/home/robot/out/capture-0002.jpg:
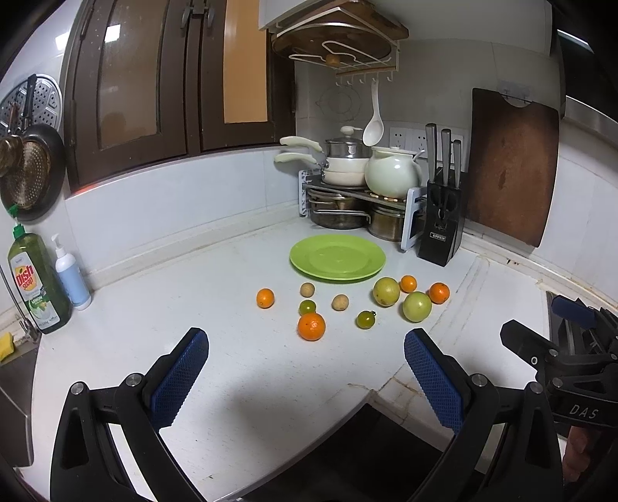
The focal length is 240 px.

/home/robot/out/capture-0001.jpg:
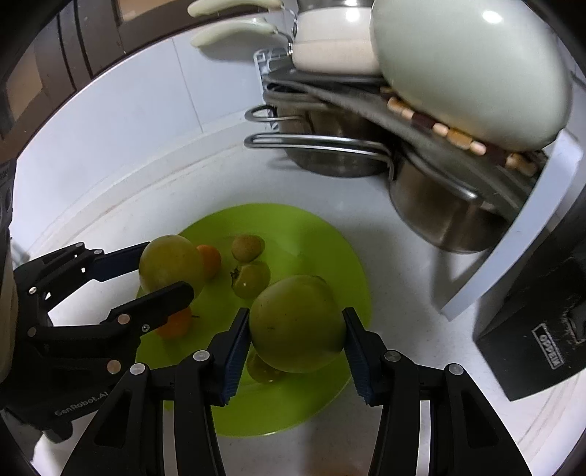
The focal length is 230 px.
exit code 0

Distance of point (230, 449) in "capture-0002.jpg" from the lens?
19.0 cm
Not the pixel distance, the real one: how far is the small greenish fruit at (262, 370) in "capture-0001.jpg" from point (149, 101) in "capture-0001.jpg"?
41.1 cm
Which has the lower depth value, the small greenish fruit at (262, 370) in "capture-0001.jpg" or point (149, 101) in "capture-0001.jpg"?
the small greenish fruit at (262, 370) in "capture-0001.jpg"
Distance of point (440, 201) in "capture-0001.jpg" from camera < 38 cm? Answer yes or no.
yes
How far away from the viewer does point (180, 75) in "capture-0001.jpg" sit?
24.5 cm
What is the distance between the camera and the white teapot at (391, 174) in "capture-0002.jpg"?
52.6 cm
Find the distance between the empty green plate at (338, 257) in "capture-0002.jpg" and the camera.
56.0 cm
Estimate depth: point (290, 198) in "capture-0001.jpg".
27.0 cm
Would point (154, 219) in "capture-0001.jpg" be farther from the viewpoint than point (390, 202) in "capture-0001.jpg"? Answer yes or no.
yes
